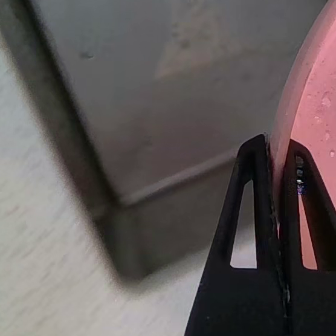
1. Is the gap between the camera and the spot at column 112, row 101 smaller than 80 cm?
Yes.
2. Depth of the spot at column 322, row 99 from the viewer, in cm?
14 cm.
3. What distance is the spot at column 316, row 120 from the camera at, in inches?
5 in.
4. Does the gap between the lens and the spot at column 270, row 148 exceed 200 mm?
No.
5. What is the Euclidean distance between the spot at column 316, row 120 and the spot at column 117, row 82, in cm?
34 cm.
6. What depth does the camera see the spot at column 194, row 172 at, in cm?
47 cm.
